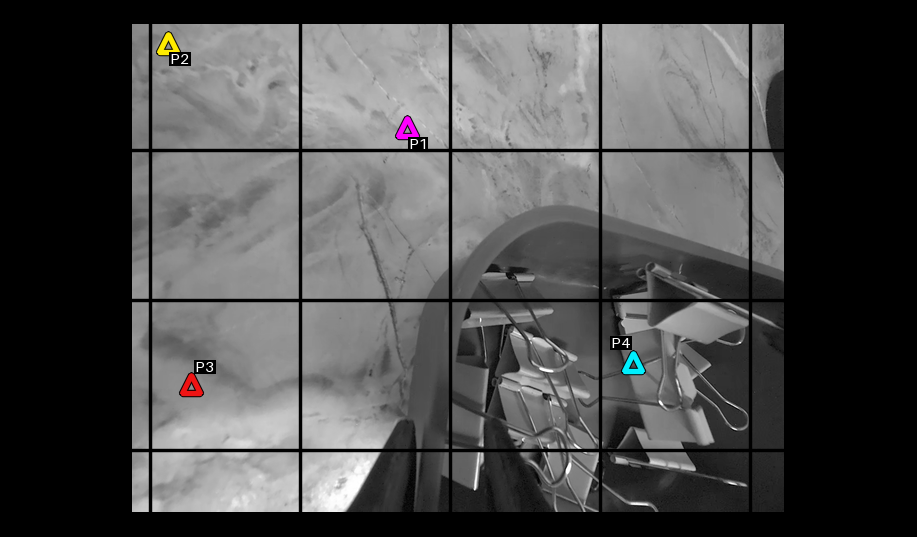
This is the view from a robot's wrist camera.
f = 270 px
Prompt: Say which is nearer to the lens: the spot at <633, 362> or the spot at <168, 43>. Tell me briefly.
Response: That's the spot at <168, 43>.

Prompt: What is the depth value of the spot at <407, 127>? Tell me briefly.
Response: I'd say 0.143m.

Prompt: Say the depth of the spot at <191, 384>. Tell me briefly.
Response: Roughly 0.105m from the viewpoint.

